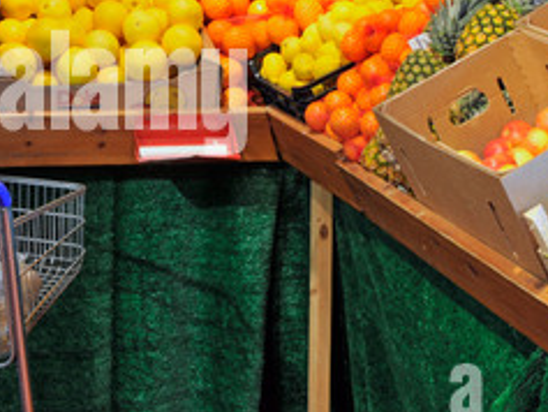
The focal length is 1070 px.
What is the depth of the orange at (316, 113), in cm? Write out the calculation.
Edge pixels: (318, 99), (318, 132)
Physical size ~ 8.6 cm
Apparent size = 132 - 99 = 33 px
Distance from the camera = focal length * physical size / apparent size = 1070 * 8.6 / 33 = 278.8 cm
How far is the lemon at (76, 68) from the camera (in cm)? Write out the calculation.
Edge pixels: (53, 68), (98, 68)
Physical size ~ 13.4 cm
Apparent size = 98 - 53 = 45 px
Distance from the camera = focal length * physical size / apparent size = 1070 * 13.4 / 45 = 318.6 cm
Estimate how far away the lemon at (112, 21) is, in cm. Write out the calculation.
Edge pixels: (116, 0), (117, 37)
Physical size ~ 11.8 cm
Apparent size = sqrt((117 - 116)**2 + (37 - 0)**2) = 37 px
Distance from the camera = focal length * physical size / apparent size = 1070 * 11.8 / 37 = 341.2 cm
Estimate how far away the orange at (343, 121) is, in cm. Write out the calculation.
Edge pixels: (344, 106), (343, 143)
Physical size ~ 9.2 cm
Apparent size = sqrt((344 - 343)**2 + (143 - 106)**2) = 37 px
Distance from the camera = focal length * physical size / apparent size = 1070 * 9.2 / 37 = 266.1 cm
